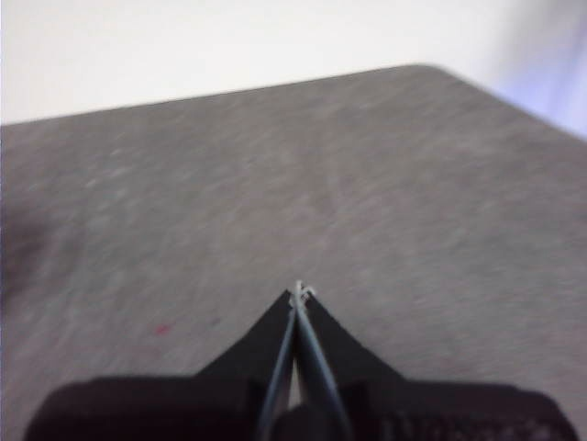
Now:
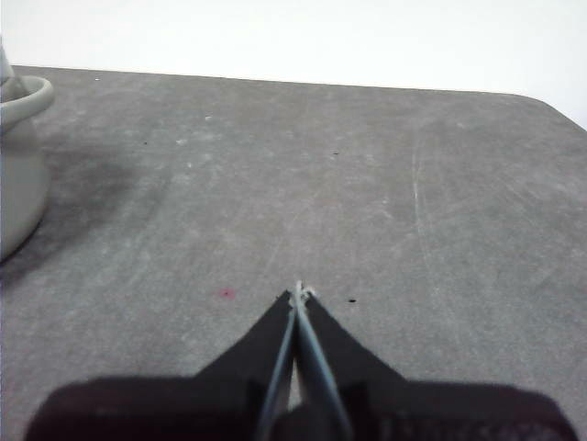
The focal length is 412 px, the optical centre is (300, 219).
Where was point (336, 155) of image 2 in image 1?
[251, 162]
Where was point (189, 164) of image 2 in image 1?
[103, 206]
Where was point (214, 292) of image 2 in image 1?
[150, 332]
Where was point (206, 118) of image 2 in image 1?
[114, 153]
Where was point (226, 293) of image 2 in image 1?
[162, 329]
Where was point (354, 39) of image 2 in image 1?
[248, 43]
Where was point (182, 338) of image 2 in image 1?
hidden
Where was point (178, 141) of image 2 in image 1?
[87, 184]
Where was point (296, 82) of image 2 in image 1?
[202, 95]
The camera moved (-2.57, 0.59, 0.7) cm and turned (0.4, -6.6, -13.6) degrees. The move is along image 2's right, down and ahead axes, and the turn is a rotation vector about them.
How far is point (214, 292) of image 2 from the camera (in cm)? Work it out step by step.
Same point in image 1: (150, 332)
Lens distortion: small
With the camera's turn undone = (150, 332) rotated by (-0.4, 6.6, 13.6) degrees = (180, 299)
Disparity in x = 180 - 214 = -34 px
Pixels from centre = 180 - 300 = -120 px
Depth = (focal length · move right - pixels from centre · move ahead) / disparity = (412 · (-2.57) - (-120) · 0.7) / (-34) = (-1058.84 - (-84)) / (-34) = -974.84 / (-34) = 28.7 cm
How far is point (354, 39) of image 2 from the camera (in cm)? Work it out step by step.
Same point in image 1: (248, 43)
Lens distortion: small
With the camera's turn undone = (248, 43) rotated by (-0.4, 6.6, 13.6) degrees = (338, 45)
Disparity in x = 338 - 354 = -16 px
Pixels from centre = 338 - 300 = 38 px
Depth = (focal length · move right - pixels from centre · move ahead) / disparity = (412 · (-2.57) - 38 · 0.7) / (-16) = (-1058.84 - 26.6) / (-16) = -1085.44 / (-16) = 67.8 cm
